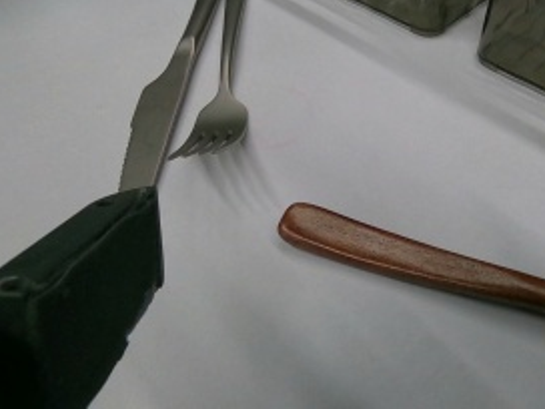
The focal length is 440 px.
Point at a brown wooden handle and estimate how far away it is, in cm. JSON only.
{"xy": [323, 233], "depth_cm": 14.9}
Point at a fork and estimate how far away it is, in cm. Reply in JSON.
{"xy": [219, 129], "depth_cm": 18.7}
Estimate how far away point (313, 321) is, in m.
0.135
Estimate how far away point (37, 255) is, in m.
0.064
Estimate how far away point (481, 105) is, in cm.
19.0
